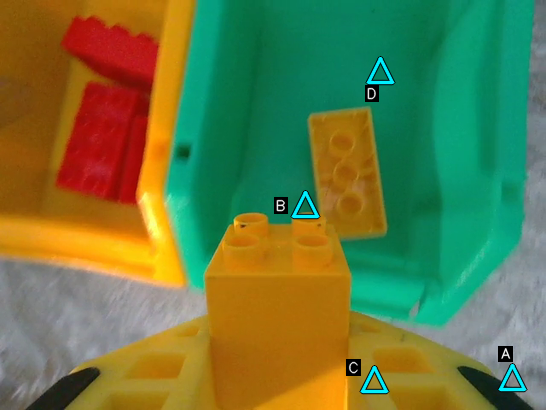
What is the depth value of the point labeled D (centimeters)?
19.4 cm

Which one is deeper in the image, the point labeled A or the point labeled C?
the point labeled A

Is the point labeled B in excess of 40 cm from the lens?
no

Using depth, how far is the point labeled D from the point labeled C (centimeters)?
17.9 cm

